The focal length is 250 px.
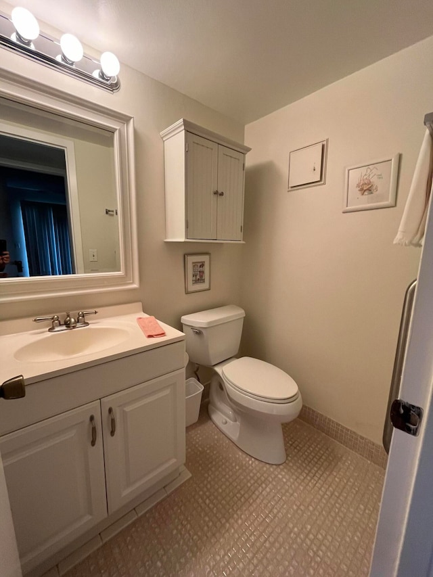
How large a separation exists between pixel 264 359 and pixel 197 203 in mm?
1300

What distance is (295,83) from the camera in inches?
55.9

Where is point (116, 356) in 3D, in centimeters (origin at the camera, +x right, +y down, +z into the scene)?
(-39, 26, 95)

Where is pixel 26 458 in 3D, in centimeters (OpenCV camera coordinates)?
(-63, 56, 81)

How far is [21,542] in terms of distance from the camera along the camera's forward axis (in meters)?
0.83

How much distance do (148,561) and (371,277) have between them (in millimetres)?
1654

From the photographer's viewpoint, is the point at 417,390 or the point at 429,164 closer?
the point at 417,390

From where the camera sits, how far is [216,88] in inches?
58.3

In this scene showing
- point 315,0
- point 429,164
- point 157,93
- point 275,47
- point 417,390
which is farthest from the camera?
point 157,93

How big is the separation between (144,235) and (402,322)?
51.6 inches

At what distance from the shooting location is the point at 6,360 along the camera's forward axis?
872mm

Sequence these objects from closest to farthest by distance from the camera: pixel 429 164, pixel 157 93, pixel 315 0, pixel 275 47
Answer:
1. pixel 429 164
2. pixel 315 0
3. pixel 275 47
4. pixel 157 93

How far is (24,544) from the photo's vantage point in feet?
2.75

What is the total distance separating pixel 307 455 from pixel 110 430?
1.19 metres

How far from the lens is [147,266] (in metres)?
1.52

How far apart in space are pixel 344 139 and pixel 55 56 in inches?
58.2

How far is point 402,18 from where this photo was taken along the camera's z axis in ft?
3.31

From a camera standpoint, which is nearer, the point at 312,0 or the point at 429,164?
the point at 429,164

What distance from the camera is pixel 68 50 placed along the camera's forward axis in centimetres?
105

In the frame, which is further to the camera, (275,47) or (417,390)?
(275,47)

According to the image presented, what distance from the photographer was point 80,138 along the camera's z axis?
1.24 metres

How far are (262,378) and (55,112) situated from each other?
1732 millimetres

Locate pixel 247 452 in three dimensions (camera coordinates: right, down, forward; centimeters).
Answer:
(19, 99, 148)
